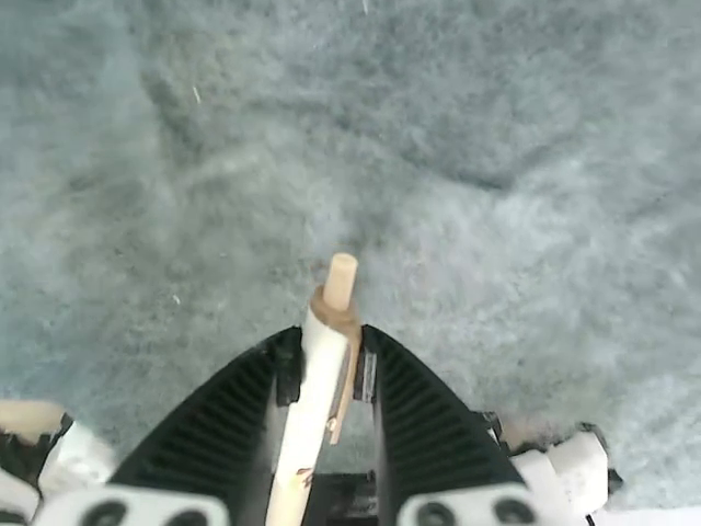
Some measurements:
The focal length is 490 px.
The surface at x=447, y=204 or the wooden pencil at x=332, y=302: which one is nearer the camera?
wooden pencil at x=332, y=302
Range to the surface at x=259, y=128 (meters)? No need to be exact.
0.14
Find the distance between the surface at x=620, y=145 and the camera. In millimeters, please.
154
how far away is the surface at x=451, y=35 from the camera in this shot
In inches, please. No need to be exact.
5
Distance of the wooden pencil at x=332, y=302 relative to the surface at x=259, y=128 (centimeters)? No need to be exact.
5
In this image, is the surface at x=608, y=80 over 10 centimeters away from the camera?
Yes.
